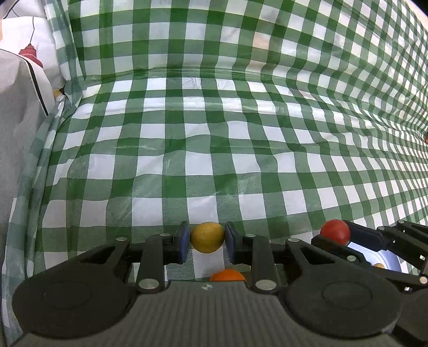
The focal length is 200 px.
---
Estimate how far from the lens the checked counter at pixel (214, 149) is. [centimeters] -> Roughly 25.9 centimeters.
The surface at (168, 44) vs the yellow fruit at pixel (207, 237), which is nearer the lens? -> The yellow fruit at pixel (207, 237).
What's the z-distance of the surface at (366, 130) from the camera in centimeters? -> Roughly 35.6 centimeters.
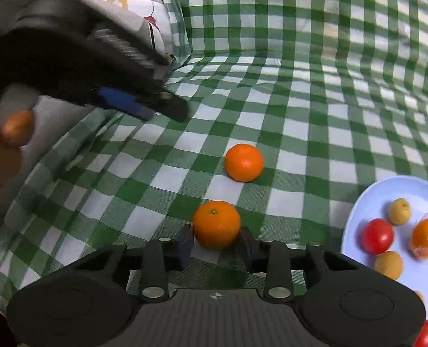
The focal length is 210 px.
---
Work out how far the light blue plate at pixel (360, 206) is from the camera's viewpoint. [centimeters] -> Roughly 15.2 centimeters.
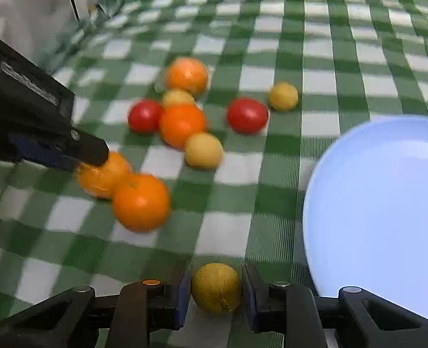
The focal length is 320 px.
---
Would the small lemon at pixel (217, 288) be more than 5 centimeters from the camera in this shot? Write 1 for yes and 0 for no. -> 1
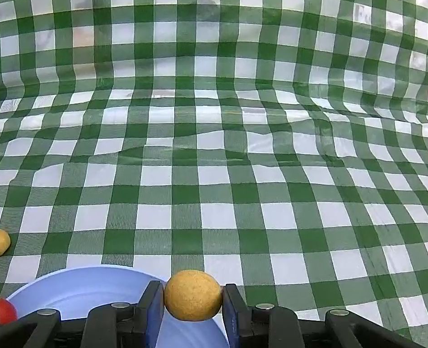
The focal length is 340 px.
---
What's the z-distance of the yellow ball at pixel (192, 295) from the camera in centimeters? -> Roughly 12.8 centimeters.
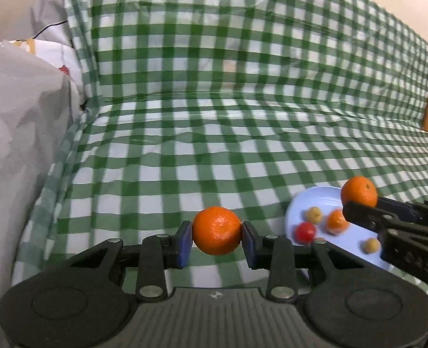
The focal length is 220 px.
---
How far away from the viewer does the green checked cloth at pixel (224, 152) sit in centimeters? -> Roughly 41.3 centimeters.
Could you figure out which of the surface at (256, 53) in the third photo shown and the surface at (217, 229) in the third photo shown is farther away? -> The surface at (256, 53) in the third photo shown.
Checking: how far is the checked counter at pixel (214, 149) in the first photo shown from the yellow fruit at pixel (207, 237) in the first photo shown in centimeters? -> Roughly 14.4 centimeters.
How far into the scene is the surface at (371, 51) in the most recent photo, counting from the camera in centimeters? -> Roughly 53.1 centimeters.
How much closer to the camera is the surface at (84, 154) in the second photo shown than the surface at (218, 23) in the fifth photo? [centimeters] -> 17.8 centimeters.
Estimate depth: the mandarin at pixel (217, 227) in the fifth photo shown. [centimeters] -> Roughly 13.5 centimeters.
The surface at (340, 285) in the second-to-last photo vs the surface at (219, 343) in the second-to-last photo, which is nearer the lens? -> The surface at (219, 343) in the second-to-last photo.
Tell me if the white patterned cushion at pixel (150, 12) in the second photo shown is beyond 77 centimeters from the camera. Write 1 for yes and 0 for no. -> 0
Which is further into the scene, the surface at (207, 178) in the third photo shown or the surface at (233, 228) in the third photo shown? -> The surface at (207, 178) in the third photo shown.
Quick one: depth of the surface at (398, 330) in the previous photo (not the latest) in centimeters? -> Roughly 24.4 centimeters.
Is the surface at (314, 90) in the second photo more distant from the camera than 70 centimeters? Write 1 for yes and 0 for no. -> 0
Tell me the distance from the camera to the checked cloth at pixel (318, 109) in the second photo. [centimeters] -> Roughly 27.8 centimeters.
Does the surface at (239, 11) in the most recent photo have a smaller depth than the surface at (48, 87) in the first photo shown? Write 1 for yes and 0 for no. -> 0
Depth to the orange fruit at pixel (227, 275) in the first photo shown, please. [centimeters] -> Roughly 16.7 centimeters.
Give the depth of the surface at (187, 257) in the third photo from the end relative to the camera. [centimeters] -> Roughly 19.4 centimeters.
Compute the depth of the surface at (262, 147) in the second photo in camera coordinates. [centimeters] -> Roughly 24.5 centimeters.
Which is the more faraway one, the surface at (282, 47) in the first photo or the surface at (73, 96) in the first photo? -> The surface at (282, 47) in the first photo.
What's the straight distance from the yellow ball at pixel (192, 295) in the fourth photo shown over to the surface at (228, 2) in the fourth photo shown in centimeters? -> Roughly 44.2 centimeters.
